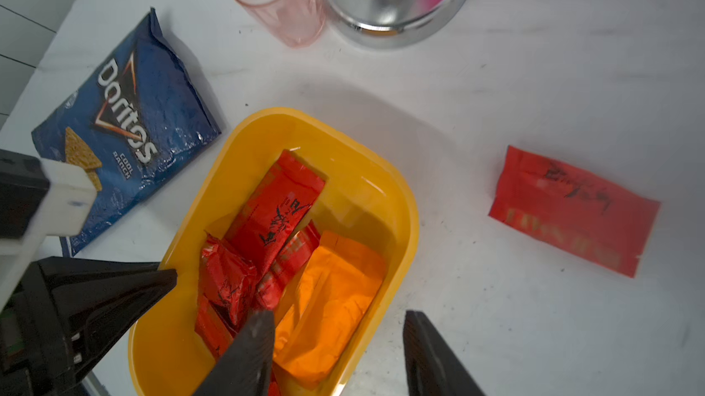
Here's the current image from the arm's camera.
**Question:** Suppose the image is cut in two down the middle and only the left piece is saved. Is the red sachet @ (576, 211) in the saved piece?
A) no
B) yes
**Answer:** A)

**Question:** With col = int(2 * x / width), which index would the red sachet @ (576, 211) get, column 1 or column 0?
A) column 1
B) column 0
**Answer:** A)

